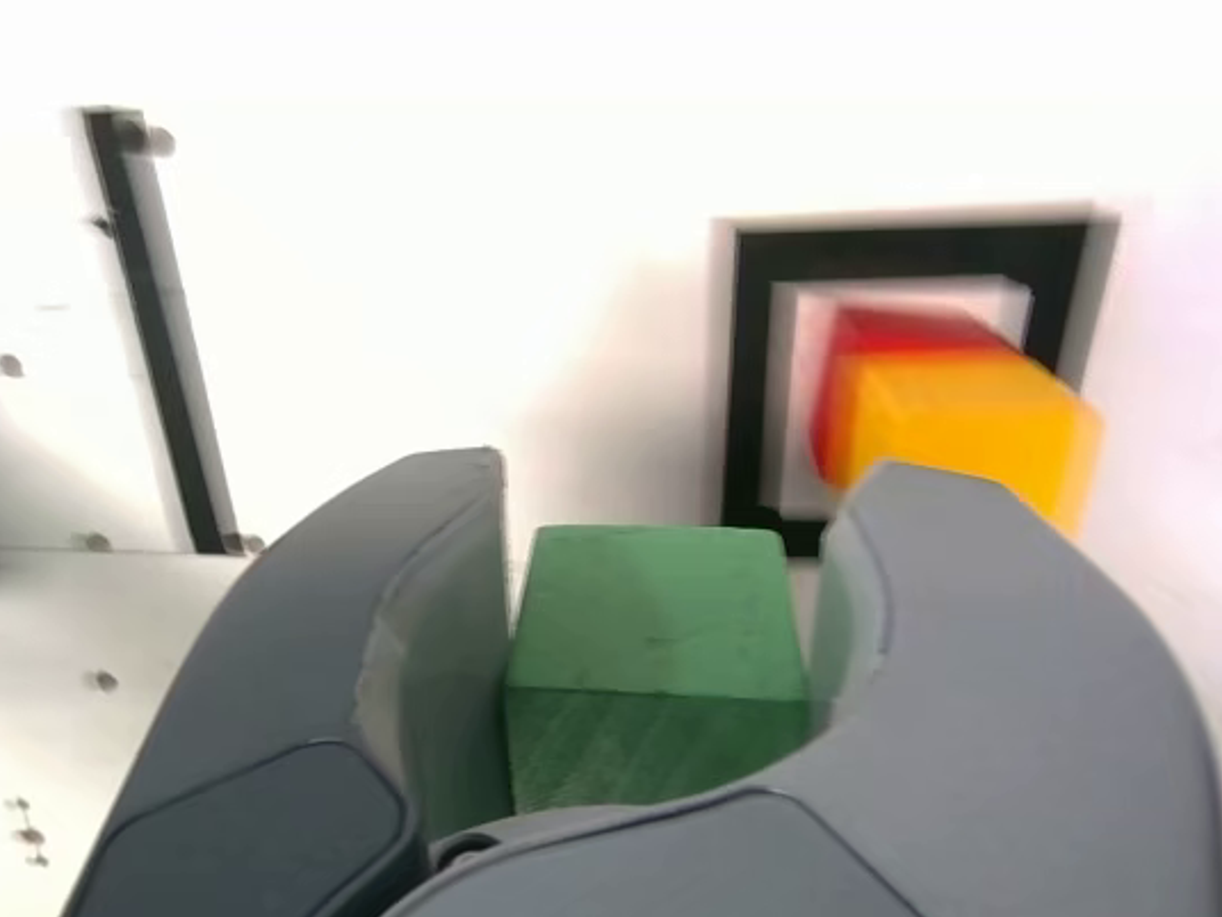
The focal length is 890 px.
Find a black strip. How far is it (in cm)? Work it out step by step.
Position in the image: (115, 128)
Edge pixels: (111, 110), (219, 553)
Size in the image = √((219 − 111)² + (553 − 110)²) = 456 px
Real size ≈ 14.8 cm
Depth = focal length × real size / size in the image = 890 × 14.8 / 456 = 28.9 cm
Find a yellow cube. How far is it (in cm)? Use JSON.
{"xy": [1001, 423], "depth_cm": 17.4}
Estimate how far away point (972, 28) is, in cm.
21.5
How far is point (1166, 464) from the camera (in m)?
0.254
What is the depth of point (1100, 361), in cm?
24.4
